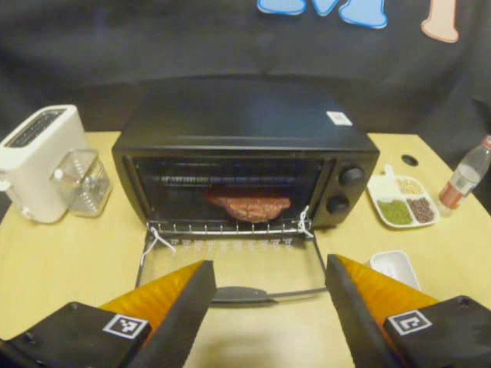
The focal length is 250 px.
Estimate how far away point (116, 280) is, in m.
0.275
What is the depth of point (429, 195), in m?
0.485
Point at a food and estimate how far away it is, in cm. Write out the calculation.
Position in the image: (252, 205)
Opposite edges: (211, 202), (286, 208)
Span in pixels = √((286 − 211)² + (208 − 202)²) = 75 px
Physical span ≈ 10.9 cm
Depth = focal length × physical span ÷ span in pixels = 250 × 10.9 ÷ 75 = 36.3 cm
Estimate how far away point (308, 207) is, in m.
0.365
